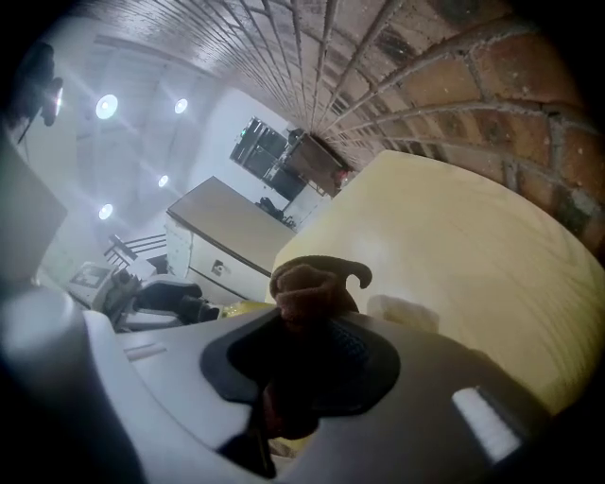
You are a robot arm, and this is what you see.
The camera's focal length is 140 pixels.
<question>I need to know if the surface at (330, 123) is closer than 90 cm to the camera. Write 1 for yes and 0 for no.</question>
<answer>1</answer>
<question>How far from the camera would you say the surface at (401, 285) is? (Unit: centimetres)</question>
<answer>Approx. 15.6 cm</answer>
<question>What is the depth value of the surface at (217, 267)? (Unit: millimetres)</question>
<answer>Approx. 1634 mm</answer>
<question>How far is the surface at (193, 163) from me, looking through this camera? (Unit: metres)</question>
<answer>Approx. 4.324 m</answer>
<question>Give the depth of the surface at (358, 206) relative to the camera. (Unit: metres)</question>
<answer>Approx. 0.335 m</answer>
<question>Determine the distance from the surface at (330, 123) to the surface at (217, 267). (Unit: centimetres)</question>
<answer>Approx. 185.7 cm</answer>
